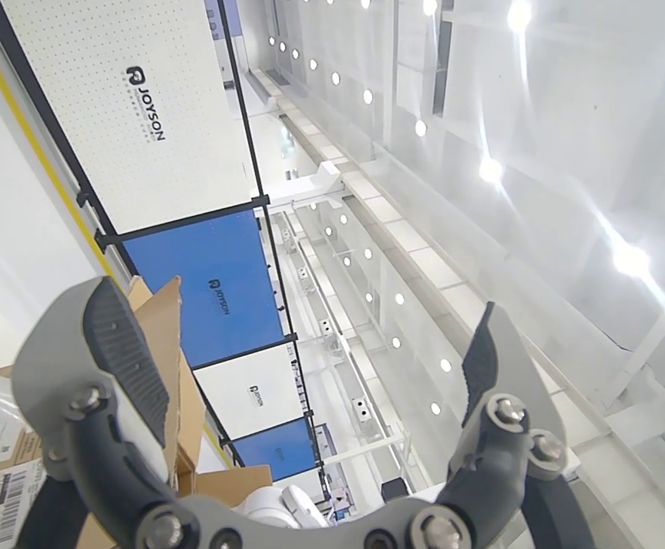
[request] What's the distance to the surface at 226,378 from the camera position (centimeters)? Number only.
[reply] 358.3
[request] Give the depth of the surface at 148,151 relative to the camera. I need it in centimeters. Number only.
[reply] 219.9
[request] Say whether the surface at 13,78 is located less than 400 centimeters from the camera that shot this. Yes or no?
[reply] yes
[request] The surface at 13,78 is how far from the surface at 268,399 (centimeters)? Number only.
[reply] 341.8
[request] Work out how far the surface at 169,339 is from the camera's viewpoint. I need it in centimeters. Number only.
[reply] 29.0
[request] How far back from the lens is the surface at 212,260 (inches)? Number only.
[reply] 110.8
